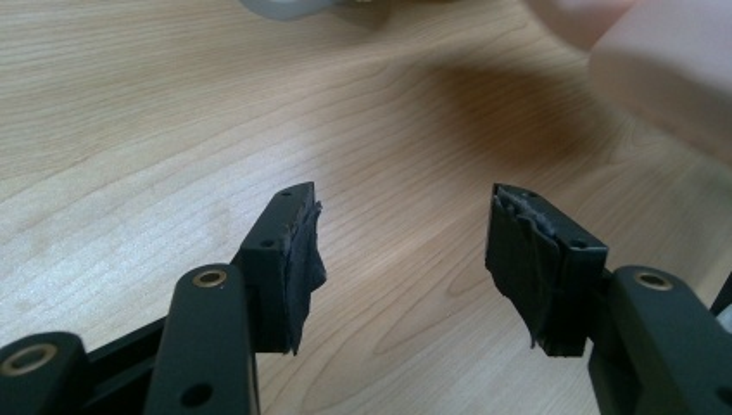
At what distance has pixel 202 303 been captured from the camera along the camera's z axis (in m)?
0.064

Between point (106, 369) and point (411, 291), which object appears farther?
point (411, 291)

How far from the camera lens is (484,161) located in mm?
235

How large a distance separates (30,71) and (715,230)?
1.526 feet

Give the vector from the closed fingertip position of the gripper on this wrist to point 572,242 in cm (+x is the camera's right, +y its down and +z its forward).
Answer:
(3.2, 0.0, -3.9)

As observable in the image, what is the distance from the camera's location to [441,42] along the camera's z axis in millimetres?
258

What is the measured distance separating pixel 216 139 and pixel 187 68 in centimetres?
4.0

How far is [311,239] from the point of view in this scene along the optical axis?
0.101 m

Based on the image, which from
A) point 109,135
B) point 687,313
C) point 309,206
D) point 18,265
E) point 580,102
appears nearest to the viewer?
point 687,313

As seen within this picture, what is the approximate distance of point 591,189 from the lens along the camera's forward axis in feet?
0.875

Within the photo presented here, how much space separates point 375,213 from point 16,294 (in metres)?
0.143

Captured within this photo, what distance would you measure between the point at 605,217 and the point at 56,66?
32.4 cm

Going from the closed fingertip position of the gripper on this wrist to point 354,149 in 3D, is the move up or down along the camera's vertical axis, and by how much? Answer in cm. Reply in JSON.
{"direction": "up", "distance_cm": 3.9}

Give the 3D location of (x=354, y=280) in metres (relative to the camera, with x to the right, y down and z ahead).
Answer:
(-0.005, 0.034, 0.176)

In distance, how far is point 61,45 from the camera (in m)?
0.161

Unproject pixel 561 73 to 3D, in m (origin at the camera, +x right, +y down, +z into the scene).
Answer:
(0.159, -0.109, 0.302)

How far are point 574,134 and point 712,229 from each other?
0.504 feet

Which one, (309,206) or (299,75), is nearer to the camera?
(309,206)

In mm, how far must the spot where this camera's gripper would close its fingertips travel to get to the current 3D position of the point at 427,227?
91

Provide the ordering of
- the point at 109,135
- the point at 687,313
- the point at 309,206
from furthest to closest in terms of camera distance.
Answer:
the point at 109,135 > the point at 309,206 > the point at 687,313

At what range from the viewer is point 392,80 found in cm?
22.8

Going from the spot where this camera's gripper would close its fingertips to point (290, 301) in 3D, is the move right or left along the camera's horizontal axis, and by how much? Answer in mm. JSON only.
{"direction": "left", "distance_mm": 26}

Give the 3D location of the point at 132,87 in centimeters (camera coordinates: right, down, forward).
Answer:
(-10.5, -5.4, 16.7)

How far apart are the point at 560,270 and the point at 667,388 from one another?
0.027 meters

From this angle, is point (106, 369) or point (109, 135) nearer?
point (106, 369)

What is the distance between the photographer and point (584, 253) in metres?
0.071

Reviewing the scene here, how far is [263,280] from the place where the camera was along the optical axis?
0.247 ft
